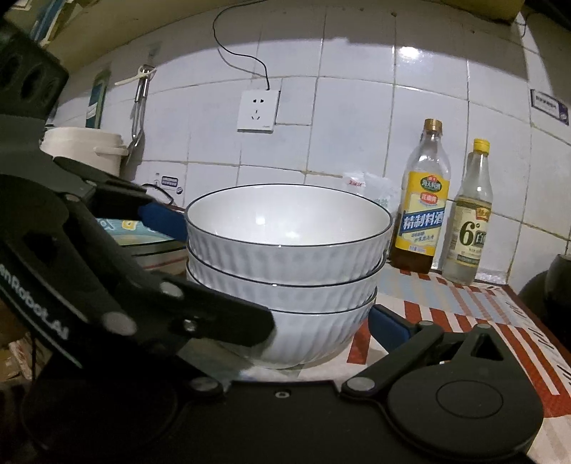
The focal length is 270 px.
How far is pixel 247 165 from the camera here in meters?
0.545

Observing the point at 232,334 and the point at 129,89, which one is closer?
the point at 232,334

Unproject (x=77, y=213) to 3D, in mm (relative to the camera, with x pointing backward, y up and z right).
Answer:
(-77, 12, -76)

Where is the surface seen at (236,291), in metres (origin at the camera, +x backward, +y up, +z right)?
(-0.099, -0.017, -0.017)

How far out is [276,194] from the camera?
18.6 centimetres

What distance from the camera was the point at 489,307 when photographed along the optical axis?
0.910ft

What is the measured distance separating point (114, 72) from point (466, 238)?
113.8 cm

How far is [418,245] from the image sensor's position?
387 millimetres

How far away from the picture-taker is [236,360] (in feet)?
0.516

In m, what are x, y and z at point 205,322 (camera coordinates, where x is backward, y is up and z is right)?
(-0.081, -0.025, -0.025)

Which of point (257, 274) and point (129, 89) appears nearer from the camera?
point (257, 274)

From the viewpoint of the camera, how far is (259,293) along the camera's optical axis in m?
0.097

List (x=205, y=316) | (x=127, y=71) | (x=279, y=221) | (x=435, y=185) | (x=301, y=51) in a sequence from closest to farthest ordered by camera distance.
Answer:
(x=205, y=316)
(x=279, y=221)
(x=435, y=185)
(x=301, y=51)
(x=127, y=71)

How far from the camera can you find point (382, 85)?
1.338 ft

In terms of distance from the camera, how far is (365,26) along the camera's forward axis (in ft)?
1.258

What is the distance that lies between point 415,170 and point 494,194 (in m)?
0.184

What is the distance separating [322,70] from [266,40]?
164 millimetres

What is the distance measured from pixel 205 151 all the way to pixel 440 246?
1.780ft

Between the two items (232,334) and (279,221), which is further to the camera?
(279,221)

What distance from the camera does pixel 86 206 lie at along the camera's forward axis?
95 mm

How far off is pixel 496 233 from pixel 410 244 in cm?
20.1

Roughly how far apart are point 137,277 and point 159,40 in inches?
34.81

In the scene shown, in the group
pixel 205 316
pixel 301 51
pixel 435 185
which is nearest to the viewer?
pixel 205 316
